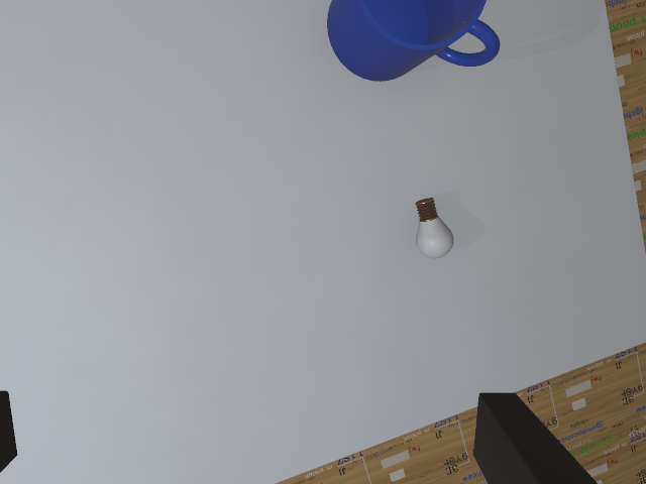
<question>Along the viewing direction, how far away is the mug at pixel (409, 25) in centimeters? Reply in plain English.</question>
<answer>Estimated at 37.8 centimetres.</answer>
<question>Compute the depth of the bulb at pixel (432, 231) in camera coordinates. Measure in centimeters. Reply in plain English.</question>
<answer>That's 38.4 centimetres.</answer>
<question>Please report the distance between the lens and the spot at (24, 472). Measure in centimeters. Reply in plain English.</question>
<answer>About 38.9 centimetres.</answer>
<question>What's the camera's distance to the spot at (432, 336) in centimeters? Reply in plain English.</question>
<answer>Maybe 43.0 centimetres.</answer>
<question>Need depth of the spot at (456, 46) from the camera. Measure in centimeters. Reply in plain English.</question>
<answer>That's 39.1 centimetres.</answer>
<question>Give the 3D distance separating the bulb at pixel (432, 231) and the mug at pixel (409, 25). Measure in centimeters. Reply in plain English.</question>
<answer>It's about 17.5 centimetres.</answer>
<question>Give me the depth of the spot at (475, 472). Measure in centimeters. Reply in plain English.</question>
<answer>Close to 117.0 centimetres.</answer>
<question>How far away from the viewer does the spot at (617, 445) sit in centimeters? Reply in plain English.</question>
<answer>About 122.7 centimetres.</answer>
